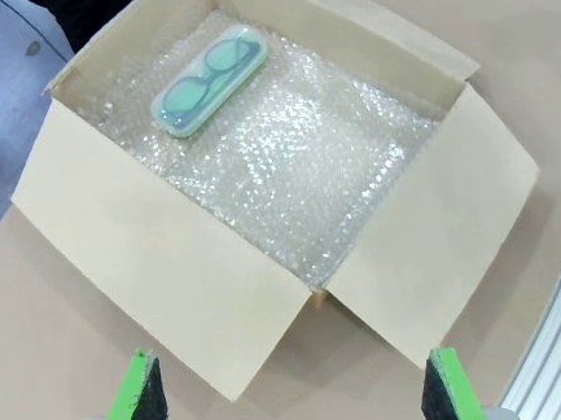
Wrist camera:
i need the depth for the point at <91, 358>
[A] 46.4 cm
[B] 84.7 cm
A
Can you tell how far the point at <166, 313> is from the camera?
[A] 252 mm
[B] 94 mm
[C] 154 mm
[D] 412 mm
D
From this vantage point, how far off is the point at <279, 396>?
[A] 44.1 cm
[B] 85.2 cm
A
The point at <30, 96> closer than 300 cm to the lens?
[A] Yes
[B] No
A
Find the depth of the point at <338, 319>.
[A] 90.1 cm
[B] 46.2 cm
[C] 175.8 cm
B
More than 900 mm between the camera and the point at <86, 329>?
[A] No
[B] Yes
A
